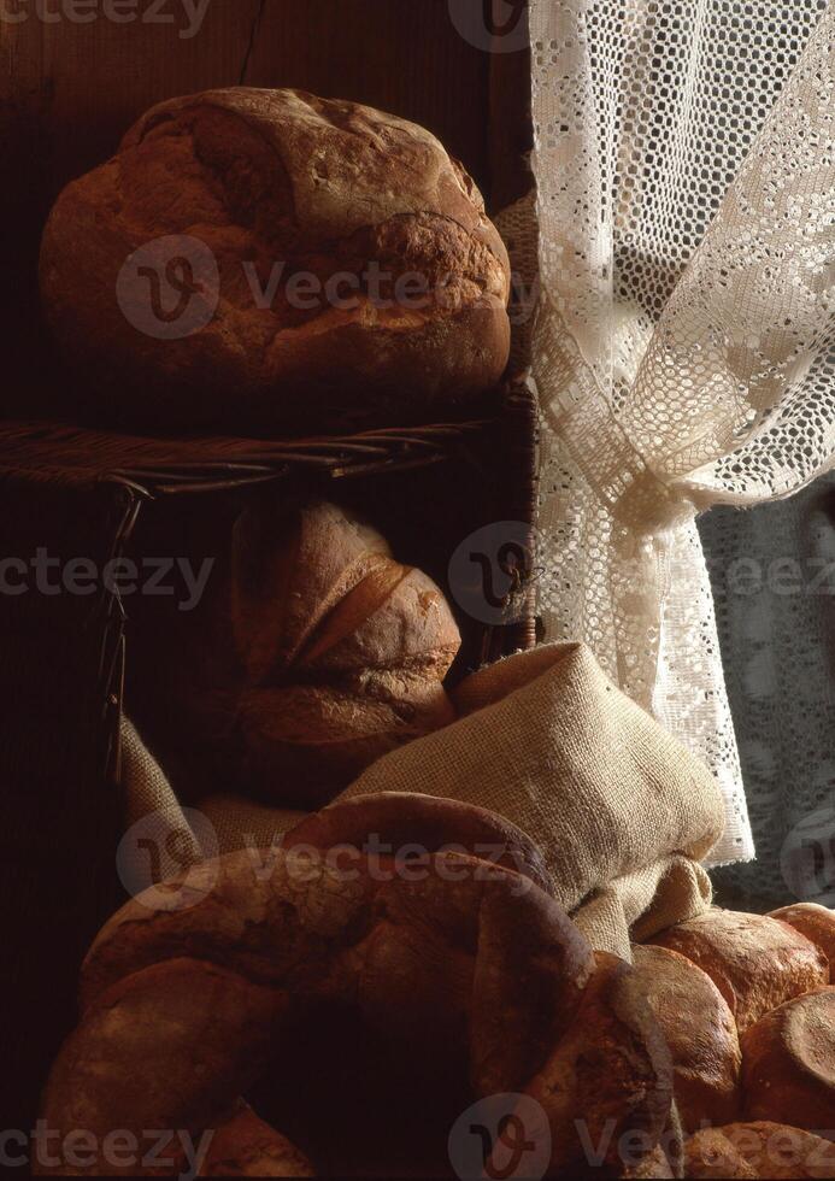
depth to the burlap sack = 105 centimetres.
depth to the crusty bread loaf at column 269, row 240 = 109 centimetres.
depth to the loaf of bread at column 372, row 965 = 86 centimetres.
depth to point column 433, row 188 = 112 centimetres.
